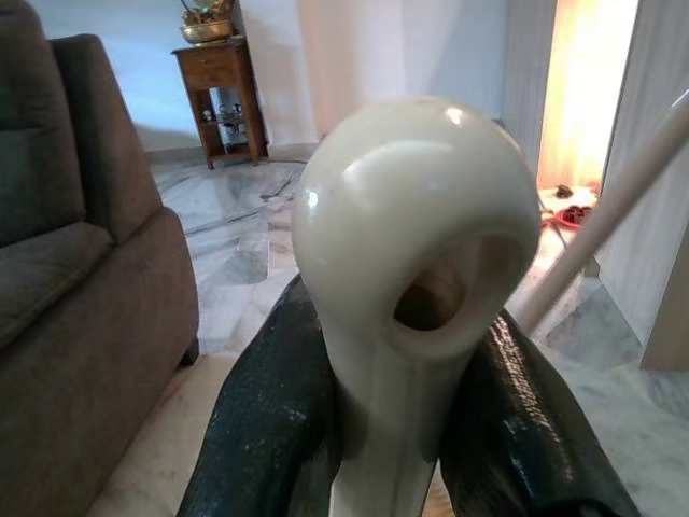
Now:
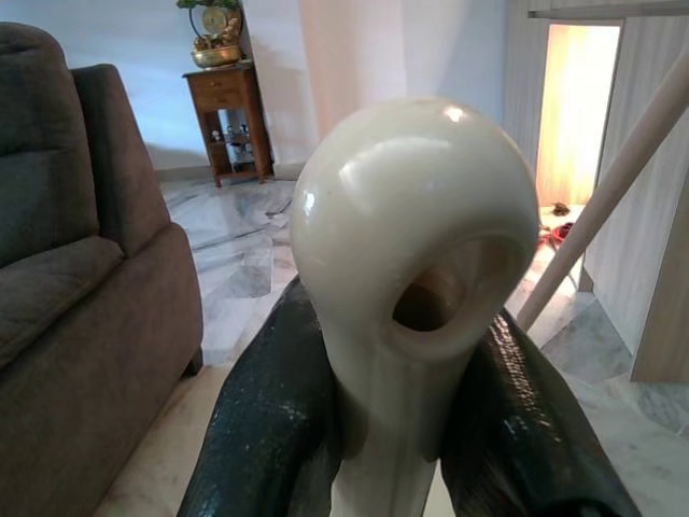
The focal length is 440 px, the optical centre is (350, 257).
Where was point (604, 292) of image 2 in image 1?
[612, 278]
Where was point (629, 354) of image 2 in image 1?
[638, 342]
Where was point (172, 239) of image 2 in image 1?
[165, 225]
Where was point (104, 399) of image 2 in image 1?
[96, 394]
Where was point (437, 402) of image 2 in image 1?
on the gripper
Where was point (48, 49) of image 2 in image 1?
[24, 15]
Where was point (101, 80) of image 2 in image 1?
[84, 52]
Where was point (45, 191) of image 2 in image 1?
[25, 174]
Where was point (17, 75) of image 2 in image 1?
out of view
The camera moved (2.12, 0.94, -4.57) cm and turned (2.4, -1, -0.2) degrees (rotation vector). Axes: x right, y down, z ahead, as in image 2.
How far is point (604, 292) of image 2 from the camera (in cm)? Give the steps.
In image 1: (612, 278)
Lens distortion: small
Without the rotation = (612, 278) rotated by (-2.4, 1, 0.2) degrees = (623, 298)
Parallax in x = 623 - 604 = 19 px
Pixels from centre = 623 - 350 = 273 px
Depth = (focal length × move right - pixels from centre × move ahead) / parallax = (440 × 2.12 - 273 × (-4.57)) / 19 = (932.8 - (-1247.61)) / 19 = 2180.41 / 19 = 114.8 cm
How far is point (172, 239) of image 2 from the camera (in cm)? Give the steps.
In image 1: (165, 225)
Lens distortion: small
Without the rotation = (165, 225) rotated by (-2.4, 1, 0.2) degrees = (174, 243)
Parallax in y = 243 - 239 = 4 px, too small to triangulate
Depth ≈ 103.0 cm
